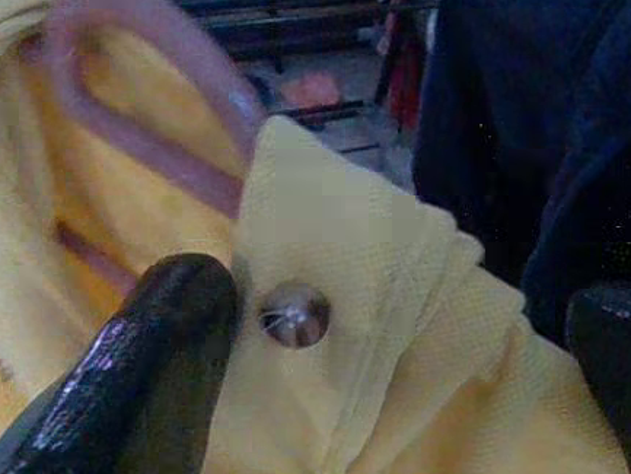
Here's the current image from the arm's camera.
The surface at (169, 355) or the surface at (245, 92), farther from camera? surface at (245, 92)
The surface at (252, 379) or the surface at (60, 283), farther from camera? surface at (60, 283)
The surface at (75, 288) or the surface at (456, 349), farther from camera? surface at (75, 288)
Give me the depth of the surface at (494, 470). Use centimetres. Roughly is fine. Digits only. 9
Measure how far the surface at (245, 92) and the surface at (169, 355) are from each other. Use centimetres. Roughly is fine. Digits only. 5
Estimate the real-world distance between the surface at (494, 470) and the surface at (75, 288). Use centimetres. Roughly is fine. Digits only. 9
